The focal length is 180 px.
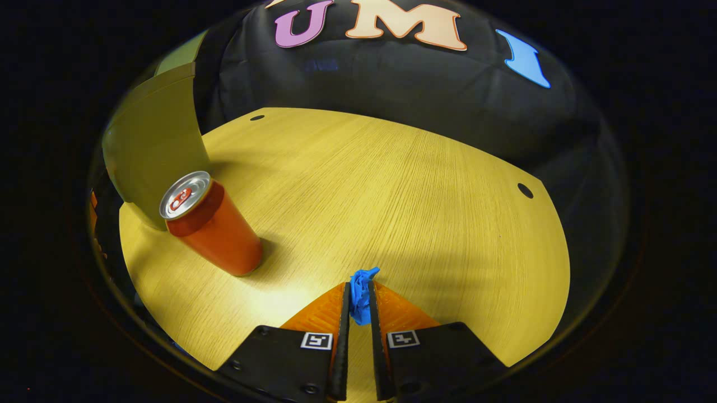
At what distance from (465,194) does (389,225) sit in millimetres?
171

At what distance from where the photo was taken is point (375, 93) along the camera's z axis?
43.5 cm

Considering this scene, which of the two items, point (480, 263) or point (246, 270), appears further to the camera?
point (480, 263)

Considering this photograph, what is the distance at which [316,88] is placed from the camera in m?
0.480

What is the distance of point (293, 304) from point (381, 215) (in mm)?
155

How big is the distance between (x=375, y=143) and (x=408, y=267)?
309 millimetres

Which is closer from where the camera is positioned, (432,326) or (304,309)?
(432,326)

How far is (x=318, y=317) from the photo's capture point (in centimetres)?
8.9

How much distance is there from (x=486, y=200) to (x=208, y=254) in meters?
0.401

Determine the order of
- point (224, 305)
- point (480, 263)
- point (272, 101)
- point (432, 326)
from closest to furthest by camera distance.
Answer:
1. point (432, 326)
2. point (224, 305)
3. point (480, 263)
4. point (272, 101)

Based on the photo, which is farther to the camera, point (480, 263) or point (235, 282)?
point (480, 263)

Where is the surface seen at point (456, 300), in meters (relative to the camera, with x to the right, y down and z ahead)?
(0.107, 0.097, 0.158)

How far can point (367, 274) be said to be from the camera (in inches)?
5.82

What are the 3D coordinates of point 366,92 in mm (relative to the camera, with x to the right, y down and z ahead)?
(33, -451, 442)

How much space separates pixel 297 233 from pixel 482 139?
22.34 inches

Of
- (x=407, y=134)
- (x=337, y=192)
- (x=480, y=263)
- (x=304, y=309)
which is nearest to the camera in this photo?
(x=304, y=309)

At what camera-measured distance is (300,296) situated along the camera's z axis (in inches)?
6.10

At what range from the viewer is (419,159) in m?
0.340

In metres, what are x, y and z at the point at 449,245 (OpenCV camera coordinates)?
(0.117, 0.036, 0.207)

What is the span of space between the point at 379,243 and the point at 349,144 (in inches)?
10.23

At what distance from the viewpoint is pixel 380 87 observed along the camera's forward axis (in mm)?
411

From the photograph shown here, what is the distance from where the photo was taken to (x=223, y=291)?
0.143m

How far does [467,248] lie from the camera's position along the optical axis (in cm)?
20.5
